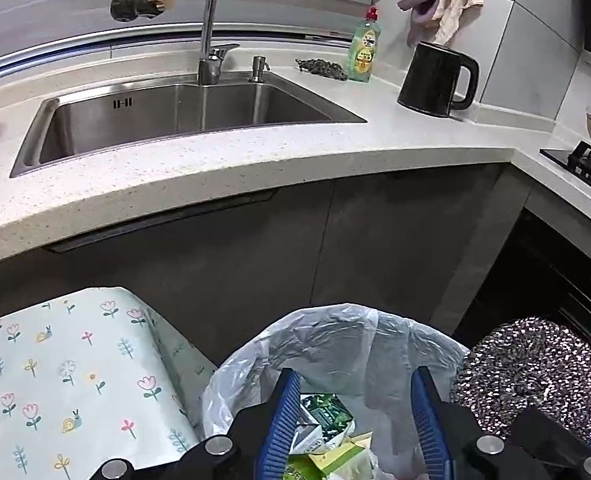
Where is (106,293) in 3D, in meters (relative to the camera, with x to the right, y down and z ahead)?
(-0.187, 0.047, 0.319)

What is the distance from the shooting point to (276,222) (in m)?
0.511

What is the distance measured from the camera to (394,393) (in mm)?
365

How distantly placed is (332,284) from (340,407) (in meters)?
0.320

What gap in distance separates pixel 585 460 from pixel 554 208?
81.3 centimetres

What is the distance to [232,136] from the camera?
1.565 feet

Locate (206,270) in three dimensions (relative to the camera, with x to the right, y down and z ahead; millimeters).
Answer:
(-123, 40, 489)

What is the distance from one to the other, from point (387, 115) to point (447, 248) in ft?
1.247

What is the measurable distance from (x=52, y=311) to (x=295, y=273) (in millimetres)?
389

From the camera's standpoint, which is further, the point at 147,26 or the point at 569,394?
the point at 147,26

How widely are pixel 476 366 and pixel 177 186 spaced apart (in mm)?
342

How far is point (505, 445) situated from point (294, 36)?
3.667 ft

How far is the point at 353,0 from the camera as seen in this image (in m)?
0.959

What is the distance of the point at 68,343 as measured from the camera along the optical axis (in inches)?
10.43

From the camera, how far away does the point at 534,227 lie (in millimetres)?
730

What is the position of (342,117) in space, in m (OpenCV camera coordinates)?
(0.078, -0.224, 0.632)

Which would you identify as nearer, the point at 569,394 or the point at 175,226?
the point at 569,394

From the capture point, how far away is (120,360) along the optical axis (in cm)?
26.2

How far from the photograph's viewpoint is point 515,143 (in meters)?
0.754

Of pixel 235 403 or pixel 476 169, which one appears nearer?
pixel 235 403

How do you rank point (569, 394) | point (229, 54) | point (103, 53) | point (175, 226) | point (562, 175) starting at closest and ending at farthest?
point (569, 394)
point (175, 226)
point (562, 175)
point (103, 53)
point (229, 54)

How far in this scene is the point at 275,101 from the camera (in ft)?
2.627

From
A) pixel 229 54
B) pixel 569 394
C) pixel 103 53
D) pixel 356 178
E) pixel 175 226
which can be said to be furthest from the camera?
pixel 229 54
